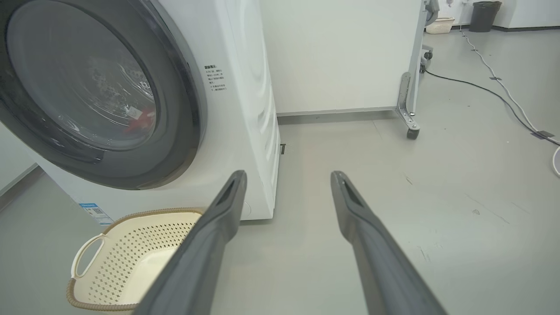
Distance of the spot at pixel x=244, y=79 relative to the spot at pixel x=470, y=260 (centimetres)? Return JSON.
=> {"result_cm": 62.4}
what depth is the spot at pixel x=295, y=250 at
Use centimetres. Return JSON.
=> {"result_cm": 54.7}
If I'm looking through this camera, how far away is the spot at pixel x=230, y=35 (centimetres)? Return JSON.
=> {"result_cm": 32.3}
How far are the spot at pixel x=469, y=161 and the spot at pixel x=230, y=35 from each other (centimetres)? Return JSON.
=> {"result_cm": 83.2}
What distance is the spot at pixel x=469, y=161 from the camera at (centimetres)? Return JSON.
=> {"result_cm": 70.3}
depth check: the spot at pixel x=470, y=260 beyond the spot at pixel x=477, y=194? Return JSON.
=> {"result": false}
